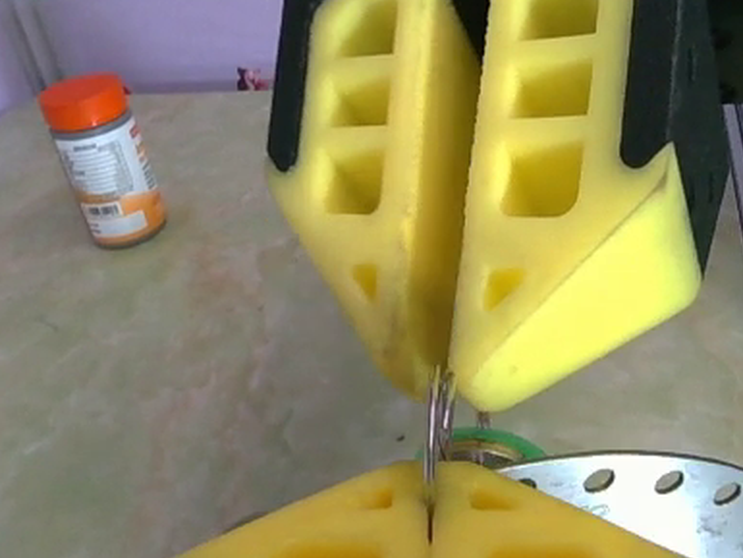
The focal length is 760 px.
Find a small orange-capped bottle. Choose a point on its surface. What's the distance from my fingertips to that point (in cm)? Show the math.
Where the fingertips would meet: at (431, 454), depth ≈ 9.5 cm
Small orange-capped bottle: at (95, 130), depth ≈ 47.6 cm
Ahead = object depth - fingertip depth = 47.6 - 9.5 = 38.1 cm
Right of the fingertips ≈ -20.8 cm
Down from the fingertips ≈ -8.5 cm
Straight-line distance = sqrt(ahead^2 + right^2 + down^2) = sqrt(38.1^2 + (-20.8)^2 + (-8.5)^2) = 44.2 cm
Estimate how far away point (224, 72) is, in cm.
82.3
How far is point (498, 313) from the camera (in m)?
0.093
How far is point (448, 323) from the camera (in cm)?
11.2
